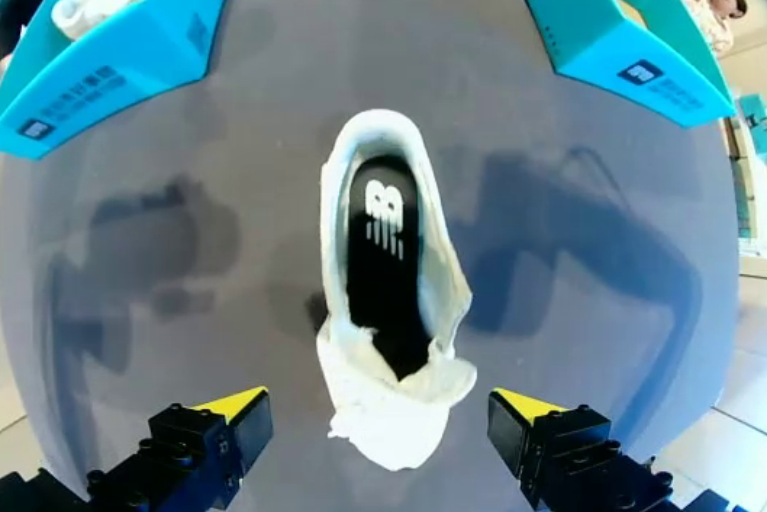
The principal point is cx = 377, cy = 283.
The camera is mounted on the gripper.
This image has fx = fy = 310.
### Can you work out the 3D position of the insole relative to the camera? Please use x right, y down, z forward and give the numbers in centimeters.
(0.3, -2.9, 23.0)

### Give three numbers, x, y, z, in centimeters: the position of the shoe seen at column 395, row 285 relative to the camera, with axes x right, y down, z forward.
(1.0, 0.2, 23.4)

